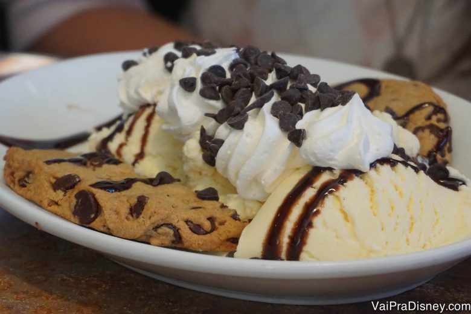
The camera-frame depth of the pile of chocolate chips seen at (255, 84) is 36.5 centimeters.
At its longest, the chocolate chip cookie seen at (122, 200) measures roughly 9.9 centimeters.
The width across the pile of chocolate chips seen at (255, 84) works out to 5.2 centimeters.
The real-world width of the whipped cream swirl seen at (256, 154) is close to 4.3 centimeters.
